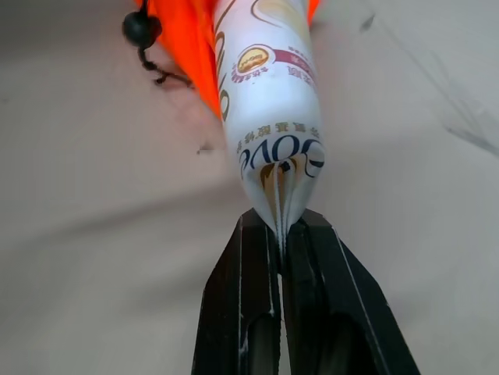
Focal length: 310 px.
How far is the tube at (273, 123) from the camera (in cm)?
9.0
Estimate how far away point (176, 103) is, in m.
0.20
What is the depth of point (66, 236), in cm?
14.8
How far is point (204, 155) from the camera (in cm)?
18.3
